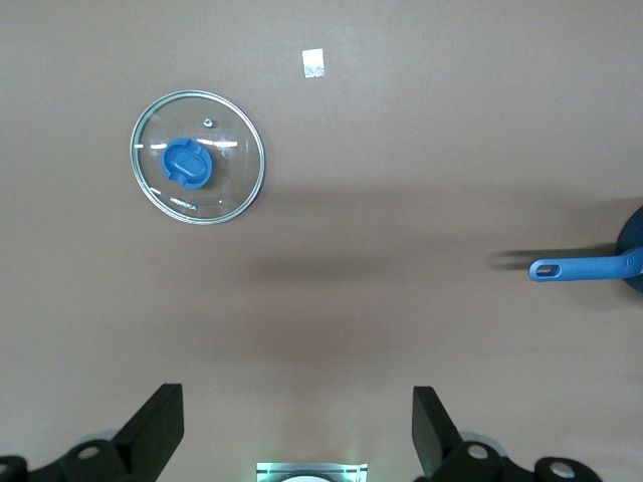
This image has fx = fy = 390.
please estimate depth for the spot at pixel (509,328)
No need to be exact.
60 cm
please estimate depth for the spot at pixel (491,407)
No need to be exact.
64 cm
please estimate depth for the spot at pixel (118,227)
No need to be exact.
53 cm
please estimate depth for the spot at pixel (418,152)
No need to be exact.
51 cm
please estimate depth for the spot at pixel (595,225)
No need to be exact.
54 cm
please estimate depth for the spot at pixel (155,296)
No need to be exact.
57 cm
